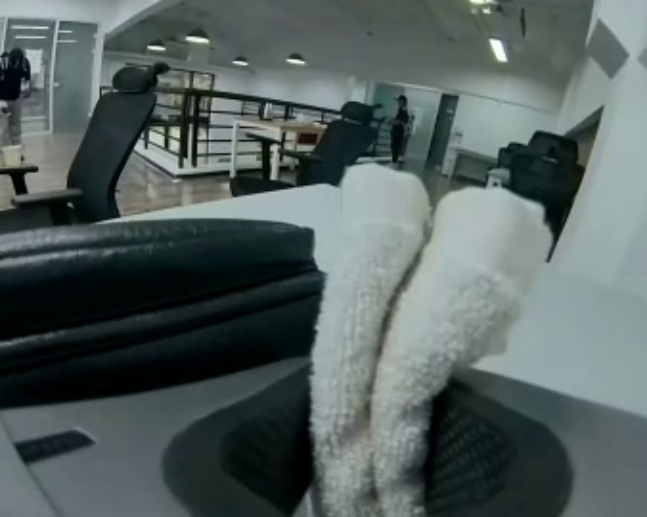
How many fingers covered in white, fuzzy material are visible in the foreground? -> Two fingers.
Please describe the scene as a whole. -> Two gripper fingers covered in white, fuzzy material extend upward in the foreground, beside a shiny black object that resembles leather. Beyond a pale tabletop is a spacious office-like room with black chairs, a table and a dark railing. Lights hang from the ceiling, and people are standing in the background.
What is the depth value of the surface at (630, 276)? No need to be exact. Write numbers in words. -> sixty-five centimetres
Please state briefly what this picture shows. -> The picture shows an office-like room viewed past two white, fuzzy-covered gripper fingers, with a black leather-like object close by on the left.
